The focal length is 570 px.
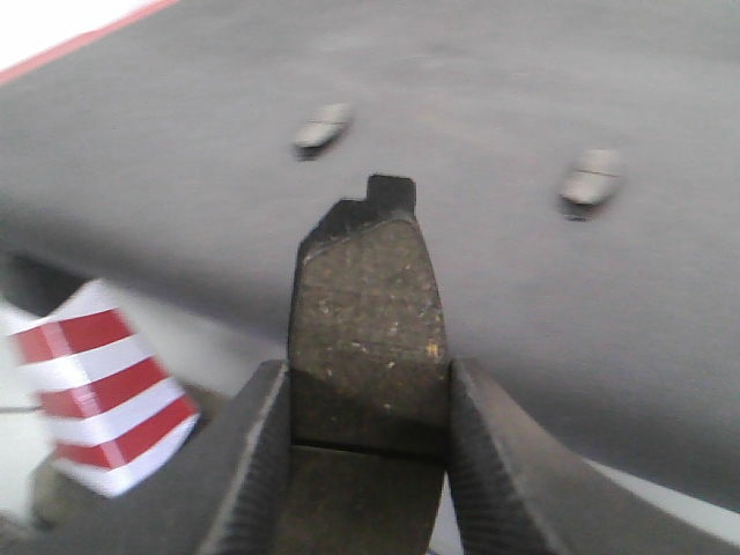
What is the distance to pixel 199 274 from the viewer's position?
52.1cm

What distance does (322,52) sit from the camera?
0.84m

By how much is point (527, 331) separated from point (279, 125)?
399 mm

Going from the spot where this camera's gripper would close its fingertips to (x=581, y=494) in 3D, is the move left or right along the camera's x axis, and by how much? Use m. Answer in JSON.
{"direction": "right", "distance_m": 0.026}

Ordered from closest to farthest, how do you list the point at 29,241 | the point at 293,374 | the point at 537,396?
the point at 293,374
the point at 537,396
the point at 29,241

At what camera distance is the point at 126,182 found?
2.013ft

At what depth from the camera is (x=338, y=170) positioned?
602 mm

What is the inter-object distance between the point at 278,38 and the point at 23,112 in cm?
37.0

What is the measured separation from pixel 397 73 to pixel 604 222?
37.8 centimetres

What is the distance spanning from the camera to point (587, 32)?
846mm

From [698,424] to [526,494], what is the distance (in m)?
0.37

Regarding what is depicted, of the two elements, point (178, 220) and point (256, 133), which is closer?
point (178, 220)

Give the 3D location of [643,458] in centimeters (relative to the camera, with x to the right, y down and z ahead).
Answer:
(18.6, 13.4, 38.6)

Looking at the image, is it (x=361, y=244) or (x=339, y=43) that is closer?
(x=361, y=244)

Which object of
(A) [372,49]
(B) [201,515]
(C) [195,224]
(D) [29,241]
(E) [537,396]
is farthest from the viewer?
(A) [372,49]

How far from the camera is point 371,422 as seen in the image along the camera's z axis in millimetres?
116

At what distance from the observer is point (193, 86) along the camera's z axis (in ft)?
2.54

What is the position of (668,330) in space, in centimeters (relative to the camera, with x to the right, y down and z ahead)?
(22.4, 5.2, 42.5)

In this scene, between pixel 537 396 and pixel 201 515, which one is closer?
pixel 201 515

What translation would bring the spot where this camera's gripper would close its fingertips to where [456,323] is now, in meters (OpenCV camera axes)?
(0.069, 0.020, 0.324)

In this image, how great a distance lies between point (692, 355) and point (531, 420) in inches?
15.02

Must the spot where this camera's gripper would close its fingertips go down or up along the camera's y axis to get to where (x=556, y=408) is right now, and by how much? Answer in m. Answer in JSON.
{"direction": "down", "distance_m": 0.076}

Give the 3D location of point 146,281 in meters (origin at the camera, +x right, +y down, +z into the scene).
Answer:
(-0.210, 0.021, 0.546)

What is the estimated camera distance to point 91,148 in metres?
0.67

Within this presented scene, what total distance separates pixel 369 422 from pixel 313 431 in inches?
0.45

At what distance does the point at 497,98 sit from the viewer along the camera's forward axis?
2.303ft

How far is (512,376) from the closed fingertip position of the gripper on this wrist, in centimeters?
32.0
